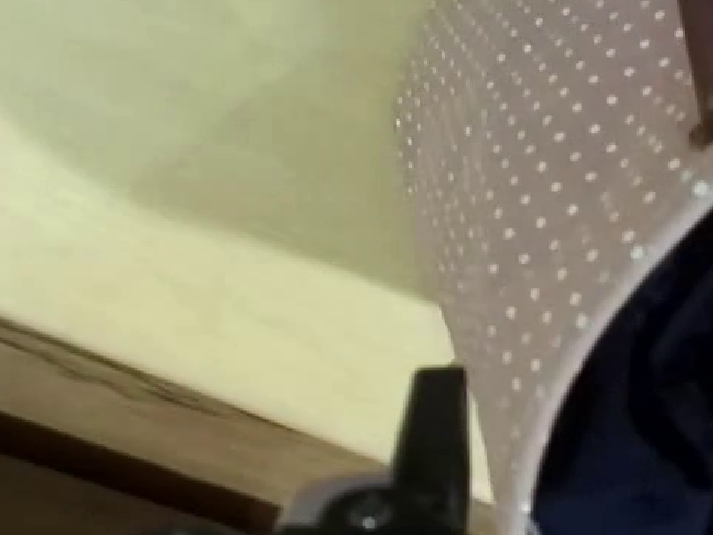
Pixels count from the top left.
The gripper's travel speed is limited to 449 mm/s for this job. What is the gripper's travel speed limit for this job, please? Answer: 449 mm/s
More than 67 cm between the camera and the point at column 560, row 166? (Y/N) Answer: N
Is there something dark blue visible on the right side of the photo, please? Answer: Yes, there is.
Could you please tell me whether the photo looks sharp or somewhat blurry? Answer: Somewhat blurry
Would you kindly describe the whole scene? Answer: A tan, curved container-like object covered in rows of pale dots fills the upper right, with dark navy material beside its pale rim. It is next to a pale yellowish surface with a wooden edge, and a broad shadow falls across that surface. Part of a black gripper shows at the bottom.
